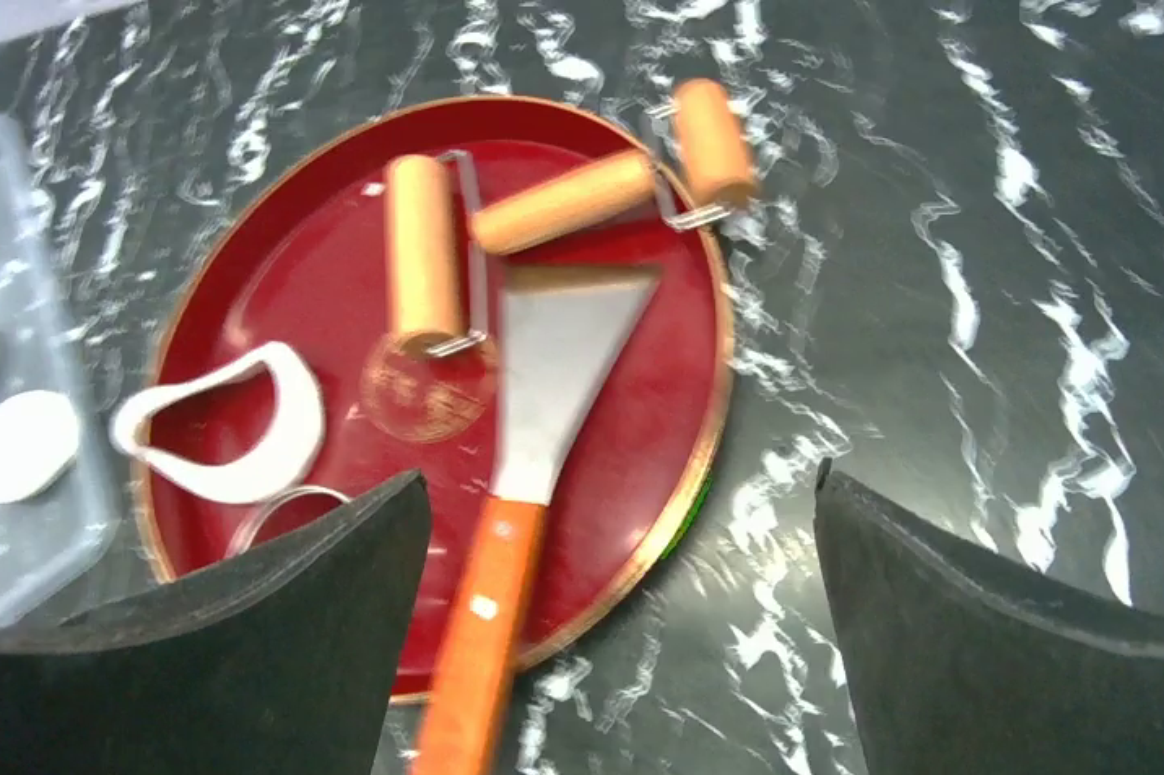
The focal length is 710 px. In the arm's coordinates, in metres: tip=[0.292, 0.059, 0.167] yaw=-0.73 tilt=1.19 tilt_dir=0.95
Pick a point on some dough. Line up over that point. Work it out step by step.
Dough: pixel (28, 434)
Where the gripper would land: (705, 548)
Offset right in the image ≈ -0.392 m
Offset up in the image ≈ 0.076 m
Image right, in the arm's axes = (cos(yaw), sin(yaw)) = (cos(-0.73), sin(-0.73)) = (0.745, -0.667)
Image up, in the arm's axes = (-sin(yaw), cos(yaw)) = (0.667, 0.745)
Move = offset right · image right + offset up · image up = -0.392 · (0.745, -0.667) + 0.076 · (0.667, 0.745) = (-0.241, 0.318) m
Goal = tip + move = (0.292, 0.059) + (-0.241, 0.318) = (0.051, 0.377) m
Distance to move = √((-0.241)² + 0.318²) = 0.399 m
Lined up already (within 0.02 m)? 0.399 ≥ 0.02, so no
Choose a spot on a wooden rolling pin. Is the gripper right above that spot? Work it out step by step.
Wooden rolling pin: pixel (597, 190)
Where the gripper would land: (705, 548)
Offset right in the image ≈ -0.037 m
Offset up in the image ≈ 0.156 m
Image right, in the arm's axes = (cos(yaw), sin(yaw)) = (cos(-0.73), sin(-0.73)) = (0.745, -0.667)
Image up, in the arm's axes = (-sin(yaw), cos(yaw)) = (0.667, 0.745)
Move = offset right · image right + offset up · image up = -0.037 · (0.745, -0.667) + 0.156 · (0.667, 0.745) = (0.076, 0.141) m
Goal = tip + move = (0.292, 0.059) + (0.076, 0.141) = (0.368, 0.200) m
Distance to move = √(0.076² + 0.141²) = 0.160 m
Lined up (within 0.02 m)? 0.160 ≥ 0.02, so no
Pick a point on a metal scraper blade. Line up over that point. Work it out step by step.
Metal scraper blade: pixel (569, 304)
Where the gripper would land: (705, 548)
Offset right in the image ≈ -0.058 m
Offset up in the image ≈ 0.113 m
Image right, in the arm's axes = (cos(yaw), sin(yaw)) = (cos(-0.73), sin(-0.73)) = (0.745, -0.667)
Image up, in the arm's axes = (-sin(yaw), cos(yaw)) = (0.667, 0.745)
Move = offset right · image right + offset up · image up = -0.058 · (0.745, -0.667) + 0.113 · (0.667, 0.745) = (0.032, 0.123) m
Goal = tip + move = (0.292, 0.059) + (0.032, 0.123) = (0.324, 0.182) m
Distance to move = √(0.032² + 0.123²) = 0.127 m
Lined up already (within 0.02 m)? 0.127 ≥ 0.02, so no
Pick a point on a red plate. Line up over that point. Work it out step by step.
Red plate: pixel (286, 288)
Where the gripper would land: (705, 548)
Offset right in the image ≈ -0.222 m
Offset up in the image ≈ 0.145 m
Image right, in the arm's axes = (cos(yaw), sin(yaw)) = (cos(-0.73), sin(-0.73)) = (0.745, -0.667)
Image up, in the arm's axes = (-sin(yaw), cos(yaw)) = (0.667, 0.745)
Move = offset right · image right + offset up · image up = -0.222 · (0.745, -0.667) + 0.145 · (0.667, 0.745) = (-0.069, 0.256) m
Goal = tip + move = (0.292, 0.059) + (-0.069, 0.256) = (0.223, 0.315) m
Distance to move = √((-0.069)² + 0.256²) = 0.265 m
Lined up already (within 0.02 m)? 0.265 ≥ 0.02, so no
